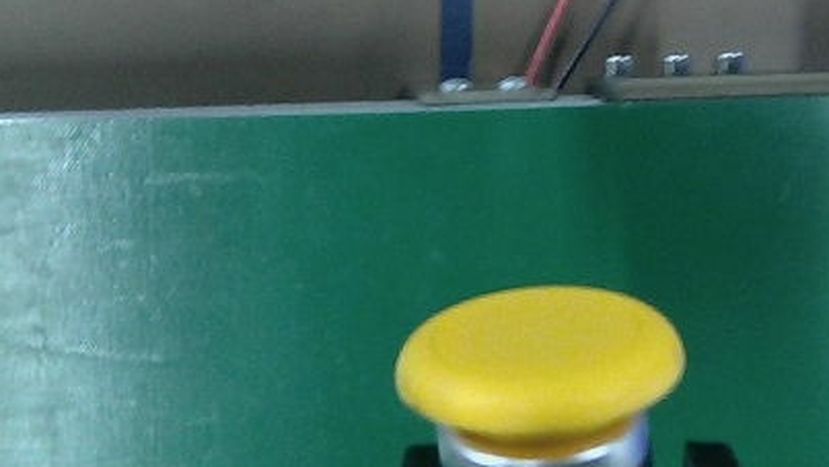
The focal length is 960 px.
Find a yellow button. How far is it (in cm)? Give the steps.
Location: (535, 371)
Opposite edges: (398, 371), (681, 371)
Size in pixels = 681 − 398 = 283 px
Real size ≈ 4.4 cm
Depth = focal length × real size / size in pixels = 960 × 4.4 / 283 = 14.9 cm
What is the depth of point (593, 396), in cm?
13.8
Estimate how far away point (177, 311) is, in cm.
23.3
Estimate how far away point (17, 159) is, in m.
0.222
